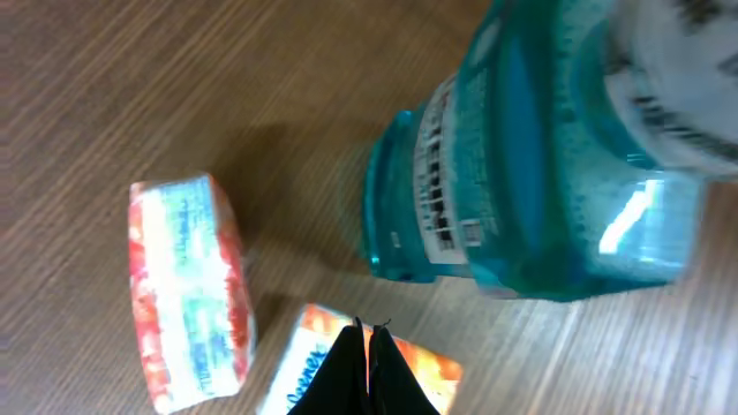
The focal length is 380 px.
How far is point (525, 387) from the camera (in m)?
0.196
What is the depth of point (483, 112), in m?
0.080
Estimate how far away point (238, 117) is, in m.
0.183
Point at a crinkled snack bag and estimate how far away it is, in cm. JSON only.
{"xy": [193, 316], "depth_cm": 11.9}
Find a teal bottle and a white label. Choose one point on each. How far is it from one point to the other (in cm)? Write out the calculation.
Teal bottle: at (539, 173), depth ~ 7.1 cm
White label: at (434, 145), depth ~ 10.6 cm
Offset in the image plane ~ 1.7 cm
Depth offset = 10.6 - 7.1 = 3.5 cm
Total distance = sqrt(offset in the image plane**2 + depth offset**2) = sqrt(1.7**2 + 3.5**2) = 3.9 cm
